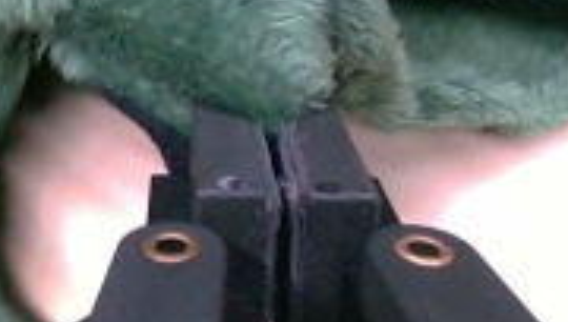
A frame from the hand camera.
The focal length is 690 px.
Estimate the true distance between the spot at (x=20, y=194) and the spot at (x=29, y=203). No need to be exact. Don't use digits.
Four millimetres.
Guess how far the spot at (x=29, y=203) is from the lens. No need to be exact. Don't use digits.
One hundred seventy-one millimetres.
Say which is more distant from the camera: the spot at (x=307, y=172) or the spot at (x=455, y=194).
The spot at (x=455, y=194).
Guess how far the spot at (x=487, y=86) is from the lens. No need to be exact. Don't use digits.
One hundred forty-nine millimetres.
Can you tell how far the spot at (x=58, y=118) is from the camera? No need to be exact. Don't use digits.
One hundred eighty-three millimetres.
